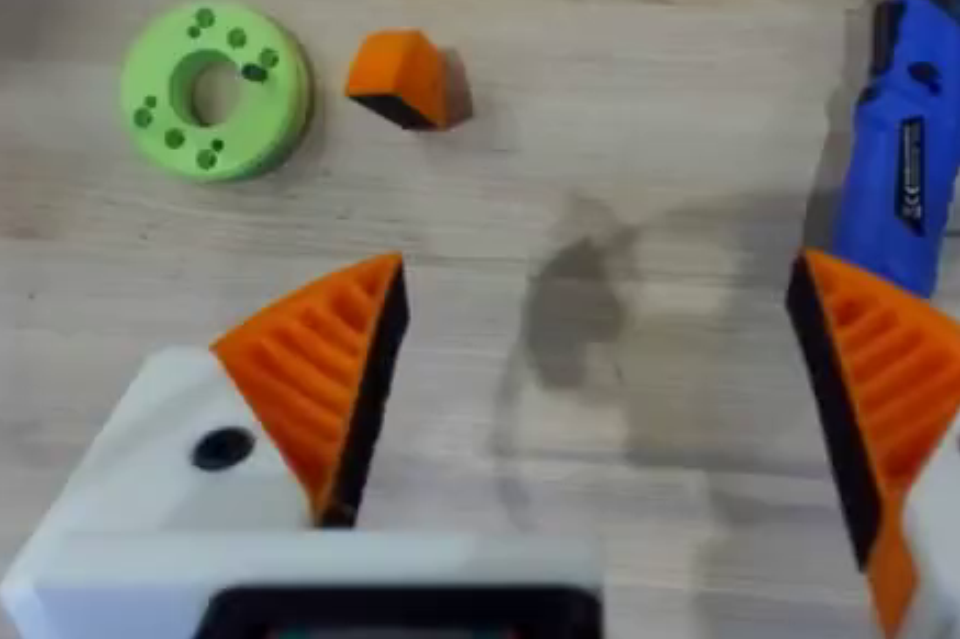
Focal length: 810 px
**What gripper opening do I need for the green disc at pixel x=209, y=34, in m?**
0.090m or so.

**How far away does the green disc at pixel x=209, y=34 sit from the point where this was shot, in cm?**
It's roughly 39.0cm from the lens.

